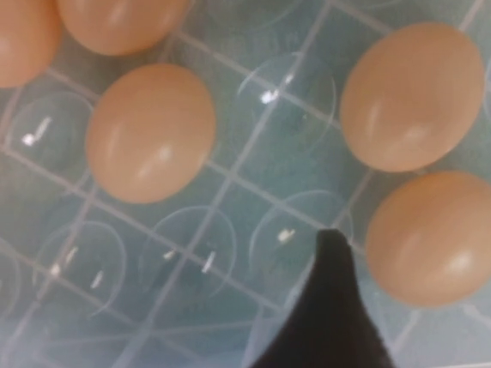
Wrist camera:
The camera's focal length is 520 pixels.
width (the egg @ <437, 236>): 0.049 m
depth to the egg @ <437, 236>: 0.167 m
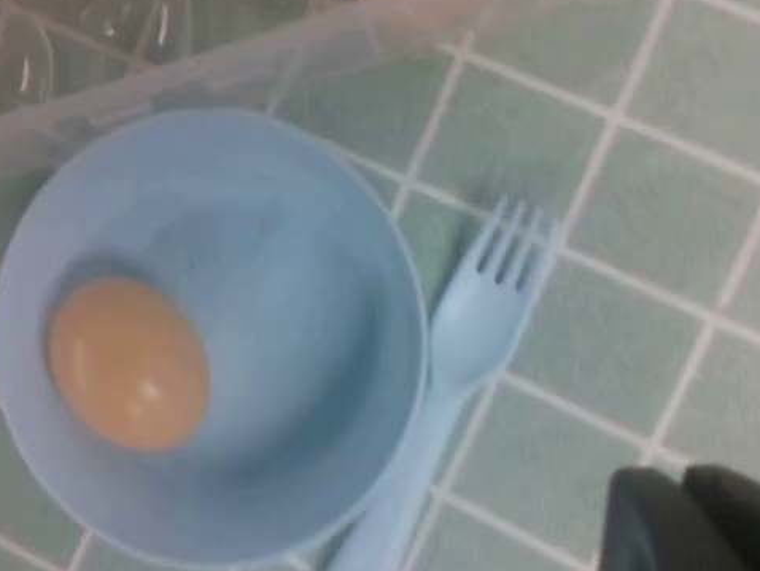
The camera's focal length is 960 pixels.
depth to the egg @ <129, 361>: 0.269 m
